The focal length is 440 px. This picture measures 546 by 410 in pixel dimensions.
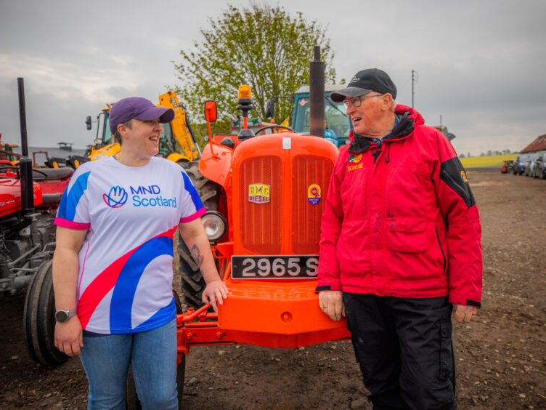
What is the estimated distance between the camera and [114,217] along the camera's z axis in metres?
1.78

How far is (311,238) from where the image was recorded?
9.35 ft

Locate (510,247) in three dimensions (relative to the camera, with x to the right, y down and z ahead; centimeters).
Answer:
(406, 73, 754)

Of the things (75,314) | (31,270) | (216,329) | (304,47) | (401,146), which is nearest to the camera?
(75,314)

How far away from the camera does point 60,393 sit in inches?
126

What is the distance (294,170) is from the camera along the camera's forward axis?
2831 mm

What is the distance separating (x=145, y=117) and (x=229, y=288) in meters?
1.14

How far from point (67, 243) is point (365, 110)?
1513 mm

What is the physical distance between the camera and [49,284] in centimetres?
341

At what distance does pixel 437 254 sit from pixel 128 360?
4.80 feet

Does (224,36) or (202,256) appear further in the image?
(224,36)

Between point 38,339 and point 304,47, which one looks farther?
point 304,47

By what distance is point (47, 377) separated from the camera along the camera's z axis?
346 cm

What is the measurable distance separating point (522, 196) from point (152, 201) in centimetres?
1663

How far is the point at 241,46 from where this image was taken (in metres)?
15.4

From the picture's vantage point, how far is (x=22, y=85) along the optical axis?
3.48 m

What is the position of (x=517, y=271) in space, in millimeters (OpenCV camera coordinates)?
(3364, 915, 6063)

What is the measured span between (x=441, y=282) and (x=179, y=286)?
13.7 ft

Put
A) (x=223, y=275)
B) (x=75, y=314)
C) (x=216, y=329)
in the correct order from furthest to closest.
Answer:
(x=223, y=275) > (x=216, y=329) > (x=75, y=314)

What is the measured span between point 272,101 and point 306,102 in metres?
0.77

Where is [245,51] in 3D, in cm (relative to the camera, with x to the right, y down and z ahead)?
(-96, -539, 1533)

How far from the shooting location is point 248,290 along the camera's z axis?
2.49 meters
